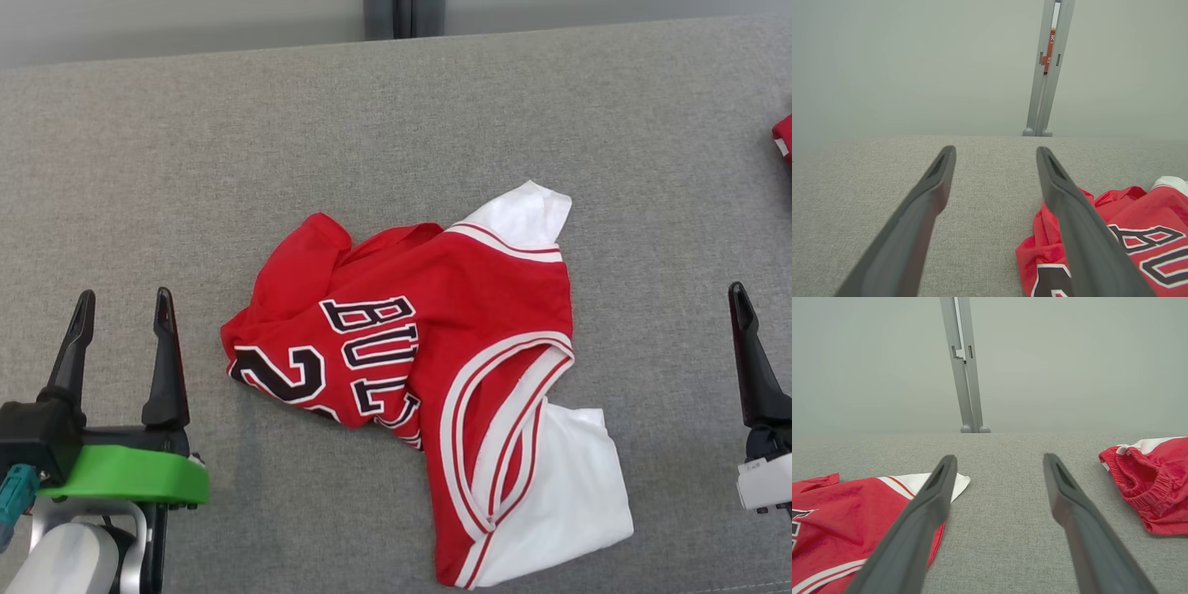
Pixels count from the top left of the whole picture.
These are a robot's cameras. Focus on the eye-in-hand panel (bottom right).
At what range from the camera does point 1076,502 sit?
0.255 feet

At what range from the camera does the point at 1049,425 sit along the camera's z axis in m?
0.72

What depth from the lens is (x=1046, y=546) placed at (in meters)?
0.23

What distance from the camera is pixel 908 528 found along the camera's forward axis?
0.07 metres

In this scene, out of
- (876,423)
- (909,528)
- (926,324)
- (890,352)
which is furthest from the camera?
(876,423)

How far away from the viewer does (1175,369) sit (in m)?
0.58

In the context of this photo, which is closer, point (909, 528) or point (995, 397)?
point (909, 528)

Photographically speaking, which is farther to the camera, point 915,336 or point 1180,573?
point 915,336

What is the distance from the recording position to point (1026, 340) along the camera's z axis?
59.8cm

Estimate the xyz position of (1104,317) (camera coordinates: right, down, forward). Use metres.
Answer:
(0.291, -0.326, 0.540)

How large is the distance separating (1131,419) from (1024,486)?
1.815 ft

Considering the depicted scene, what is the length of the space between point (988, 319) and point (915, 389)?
32.8 centimetres

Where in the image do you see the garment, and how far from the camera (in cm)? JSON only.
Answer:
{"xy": [811, 524], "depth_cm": 21.5}

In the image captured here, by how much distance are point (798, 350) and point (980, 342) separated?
0.63m

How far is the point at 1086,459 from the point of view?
0.35m

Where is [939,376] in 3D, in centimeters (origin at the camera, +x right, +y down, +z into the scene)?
(-16.3, -22.1, 70.0)

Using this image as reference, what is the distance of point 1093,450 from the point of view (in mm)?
372

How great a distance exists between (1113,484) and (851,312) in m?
0.81
